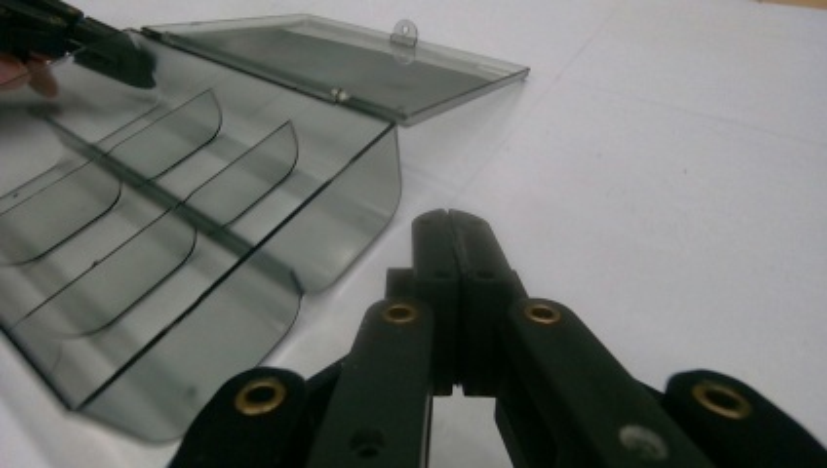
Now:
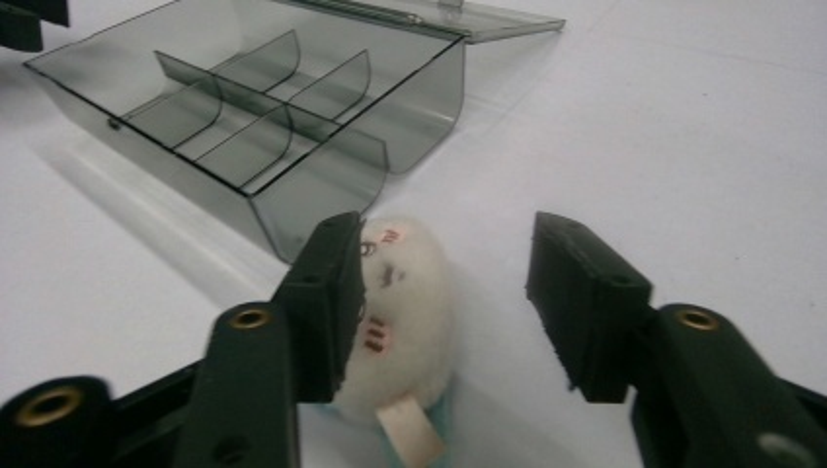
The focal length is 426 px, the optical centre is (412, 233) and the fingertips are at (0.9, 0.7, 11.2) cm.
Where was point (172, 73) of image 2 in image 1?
[66, 142]
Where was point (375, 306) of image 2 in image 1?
out of view
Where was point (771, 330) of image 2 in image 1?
out of view
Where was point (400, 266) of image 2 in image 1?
out of view
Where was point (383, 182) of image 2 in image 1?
[298, 309]
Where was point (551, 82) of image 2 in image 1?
[510, 152]
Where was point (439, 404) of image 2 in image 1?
out of view
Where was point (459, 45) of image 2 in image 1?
[390, 135]
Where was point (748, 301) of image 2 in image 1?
out of view
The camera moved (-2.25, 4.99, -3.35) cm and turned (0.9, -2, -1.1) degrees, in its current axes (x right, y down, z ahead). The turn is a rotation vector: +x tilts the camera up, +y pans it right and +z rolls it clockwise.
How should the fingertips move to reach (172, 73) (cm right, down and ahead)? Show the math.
Same point in image 1: (66, 142)
Lens distortion: small
Without the rotation = (66, 142) rotated by (-0.9, 2, 1.1) degrees = (93, 145)
Disparity in x = 93 - 172 = -79 px
Pixels from centre = 93 - 412 = -319 px
Depth = (focal length · move right - pixels from centre · move ahead) / disparity = (426 · (-2.25) - (-319) · (-3.35)) / (-79) = (-958.5 - 1068.65) / (-79) = -2027.15 / (-79) = 25.7 cm
Right of the camera ≈ -14.7 cm
Down from the camera ≈ -9.8 cm
Offset = (right, down, depth) - fingertips = (-14.7, -9.8, 25.7) - (0.9, 0.7, 11.2) = (-15.6, -10.5, 14.5) cm
Would closing now pinch that exact spot? no
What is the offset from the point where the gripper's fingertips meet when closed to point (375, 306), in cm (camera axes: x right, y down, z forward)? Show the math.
Same point in image 1: out of view, so can't triangulate
Estimated depth ≈ 11.8 cm
Right of the camera = (x - centre x) · depth / focal length = (375 - 412) · 11.8 / 426 = -1.0 cm
Down from the camera = (y - centre y) · depth / focal length = (306 - 233) · 11.8 / 426 = 2.0 cm
Offset = (right, down, depth) - fingertips = (-1.0, 2.0, 11.8) - (0.9, 0.7, 11.2) = (-1.9, 1.3, 0.6) cm
Would closing now pinch that exact spot? maybe
